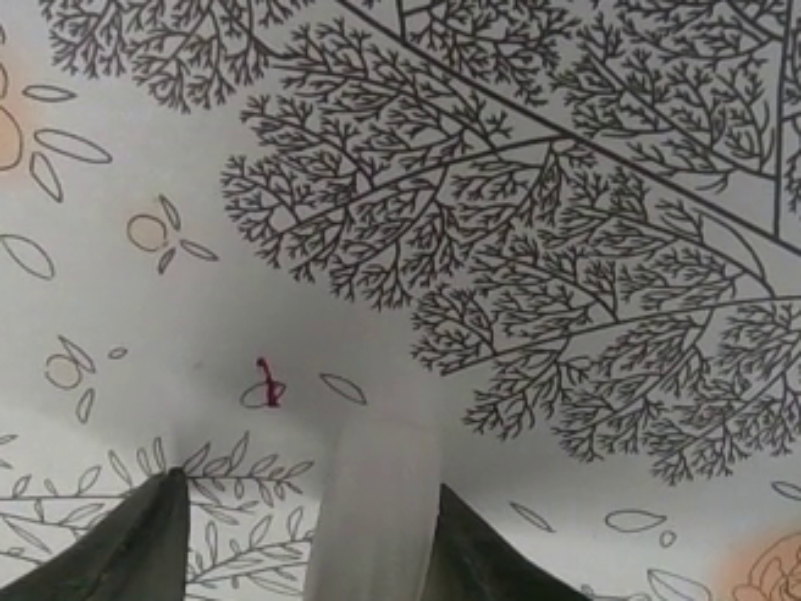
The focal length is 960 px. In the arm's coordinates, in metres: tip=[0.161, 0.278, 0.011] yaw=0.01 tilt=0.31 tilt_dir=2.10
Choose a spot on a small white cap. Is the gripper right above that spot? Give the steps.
Small white cap: pixel (372, 533)
Where the gripper would land: (299, 487)
Offset right in the image ≈ 0.013 m
Offset up in the image ≈ 0.006 m (measured parallel to the ground, though from here the point appears below the landing spot)
Image right, in the arm's axes = (cos(yaw), sin(yaw)) = (cos(0.01), sin(0.01)) = (1.000, 0.010)
Image up, in the arm's axes = (-sin(yaw), cos(yaw)) = (-0.010, 1.000)
Move = offset right × image right + offset up × image up = 0.013 × (1.000, 0.010) + 0.006 × (-0.010, 1.000) = (0.013, 0.006) m
Goal = tip + move = (0.161, 0.278) + (0.013, 0.006) = (0.174, 0.284) m
Distance to move = √(0.013² + 0.006²) = 0.014 m
Lined up (within 0.02 m)? 0.014 < 0.02, so yes
